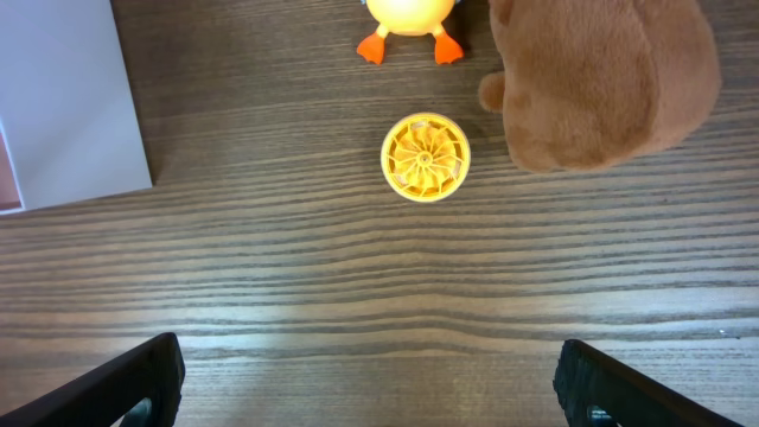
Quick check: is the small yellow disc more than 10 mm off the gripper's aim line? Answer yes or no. yes
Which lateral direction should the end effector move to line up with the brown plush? right
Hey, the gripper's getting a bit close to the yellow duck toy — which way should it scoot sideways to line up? right
